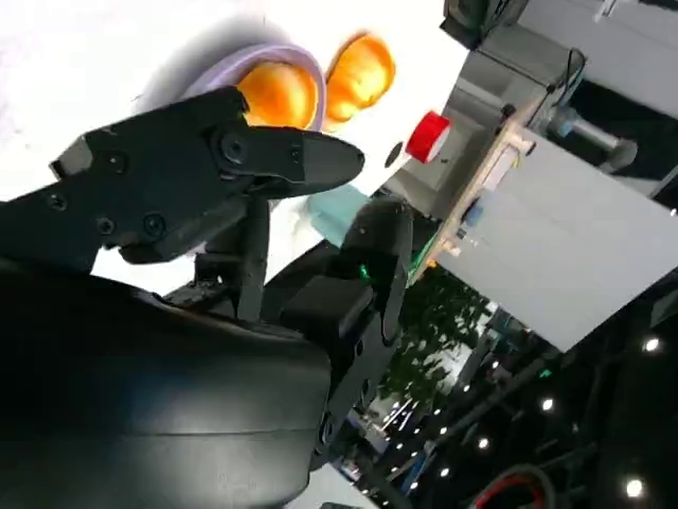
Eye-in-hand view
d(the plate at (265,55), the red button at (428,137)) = 0.53 meters
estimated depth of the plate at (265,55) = 0.31 meters
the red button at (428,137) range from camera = 0.79 meters
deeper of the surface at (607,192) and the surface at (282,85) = the surface at (607,192)
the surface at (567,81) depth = 2.17 meters
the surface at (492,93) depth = 2.09 meters
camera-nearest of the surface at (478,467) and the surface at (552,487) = the surface at (552,487)
